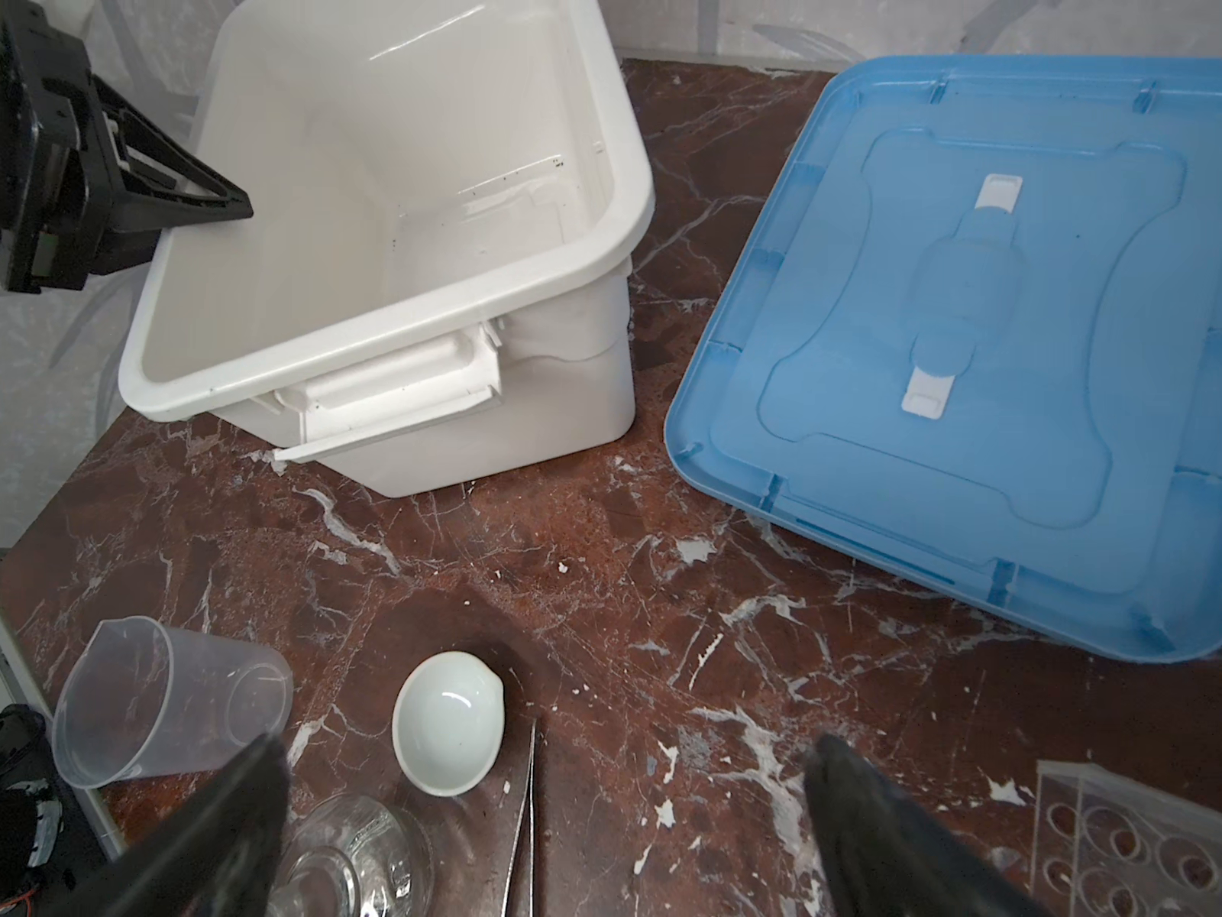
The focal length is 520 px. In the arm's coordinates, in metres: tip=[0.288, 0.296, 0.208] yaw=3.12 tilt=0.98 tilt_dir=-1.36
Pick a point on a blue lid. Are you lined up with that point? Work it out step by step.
Blue lid: pixel (976, 318)
Going straight down, the gripper lands at: (662, 747)
Offset right in the image ≈ 0.198 m
Offset up in the image ≈ 0.200 m
Image right, in the arm's axes = (cos(yaw), sin(yaw)) = (cos(3.12), sin(3.12)) = (-1.000, 0.022)
Image up, in the arm's axes = (-sin(yaw), cos(yaw)) = (-0.022, -1.000)
Move = offset right × image right + offset up × image up = 0.198 × (-1.000, 0.022) + 0.200 × (-0.022, -1.000) = (-0.202, -0.196) m
Goal = tip + move = (0.288, 0.296) + (-0.202, -0.196) = (0.086, 0.100) m
Distance to move = √((-0.202)² + (-0.196)²) = 0.281 m
Lined up (within 0.02 m)? 0.281 ≥ 0.02, so no
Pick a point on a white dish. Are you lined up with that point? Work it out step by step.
White dish: pixel (449, 723)
Going straight down, the gripper lands at: (662, 747)
Offset right in the image ≈ -0.113 m
Offset up in the image ≈ 0.013 m
Image right, in the arm's axes = (cos(yaw), sin(yaw)) = (cos(3.12), sin(3.12)) = (-1.000, 0.022)
Image up, in the arm's axes = (-sin(yaw), cos(yaw)) = (-0.022, -1.000)
Move = offset right × image right + offset up × image up = -0.113 × (-1.000, 0.022) + 0.013 × (-0.022, -1.000) = (0.113, -0.015) m
Goal = tip + move = (0.288, 0.296) + (0.113, -0.015) = (0.401, 0.281) m
Distance to move = √(0.113² + (-0.015)²) = 0.114 m
Lined up (within 0.02 m)? 0.114 ≥ 0.02, so no
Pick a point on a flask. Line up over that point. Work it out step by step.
Flask: pixel (350, 866)
Going straight down, the gripper lands at: (662, 747)
Offset right in the image ≈ -0.141 m
Offset up in the image ≈ -0.045 m
Image right, in the arm's axes = (cos(yaw), sin(yaw)) = (cos(3.12), sin(3.12)) = (-1.000, 0.022)
Image up, in the arm's axes = (-sin(yaw), cos(yaw)) = (-0.022, -1.000)
Move = offset right × image right + offset up × image up = -0.141 × (-1.000, 0.022) + (-0.045) × (-0.022, -1.000) = (0.142, 0.042) m
Goal = tip + move = (0.288, 0.296) + (0.142, 0.042) = (0.430, 0.338) m
Distance to move = √(0.142² + 0.042²) = 0.148 m
Lined up to begin with (within 0.02 m)? 0.148 ≥ 0.02, so no
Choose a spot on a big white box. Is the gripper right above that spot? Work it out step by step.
Big white box: pixel (382, 318)
Going straight down, the gripper lands at: (662, 747)
Offset right in the image ≈ -0.073 m
Offset up in the image ≈ 0.141 m
Image right, in the arm's axes = (cos(yaw), sin(yaw)) = (cos(3.12), sin(3.12)) = (-1.000, 0.022)
Image up, in the arm's axes = (-sin(yaw), cos(yaw)) = (-0.022, -1.000)
Move = offset right × image right + offset up × image up = -0.073 × (-1.000, 0.022) + 0.141 × (-0.022, -1.000) = (0.070, -0.143) m
Goal = tip + move = (0.288, 0.296) + (0.070, -0.143) = (0.358, 0.153) m
Distance to move = √(0.070² + (-0.143)²) = 0.159 m
Lined up (within 0.02 m)? 0.159 ≥ 0.02, so no
